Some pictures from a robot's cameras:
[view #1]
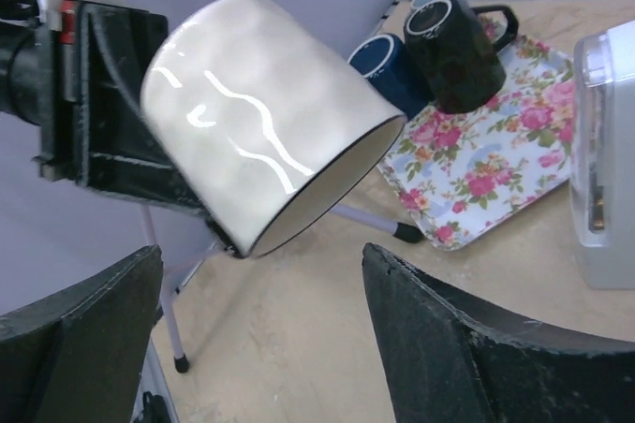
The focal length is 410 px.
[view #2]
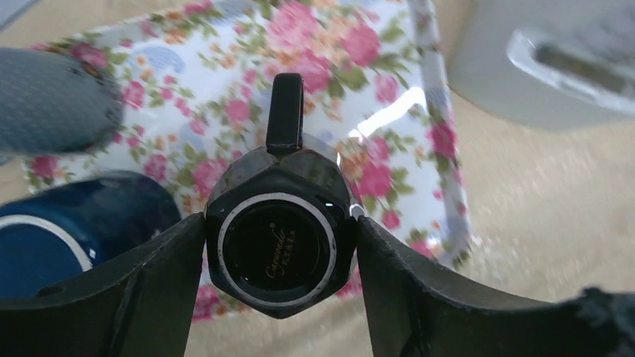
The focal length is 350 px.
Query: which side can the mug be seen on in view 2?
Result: Left.
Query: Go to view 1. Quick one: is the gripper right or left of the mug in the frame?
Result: Left.
